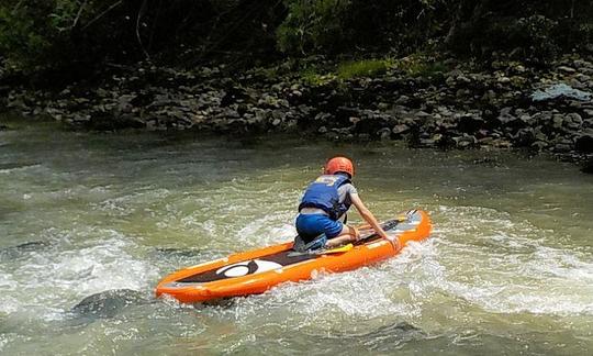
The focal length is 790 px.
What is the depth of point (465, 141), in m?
12.48
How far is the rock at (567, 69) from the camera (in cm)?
1485.9
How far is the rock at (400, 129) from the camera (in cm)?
1335.9
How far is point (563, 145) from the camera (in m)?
11.72
